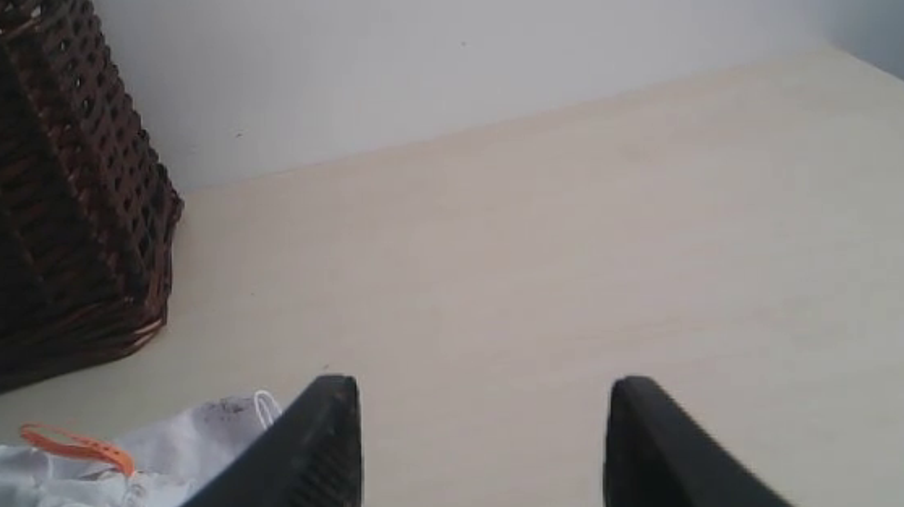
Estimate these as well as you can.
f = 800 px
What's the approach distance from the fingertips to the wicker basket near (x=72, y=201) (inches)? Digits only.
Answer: 13.7
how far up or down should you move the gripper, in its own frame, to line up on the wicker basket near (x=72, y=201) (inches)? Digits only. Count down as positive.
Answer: 3.4
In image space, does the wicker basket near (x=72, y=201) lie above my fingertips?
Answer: Yes
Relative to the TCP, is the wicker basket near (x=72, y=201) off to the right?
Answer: No
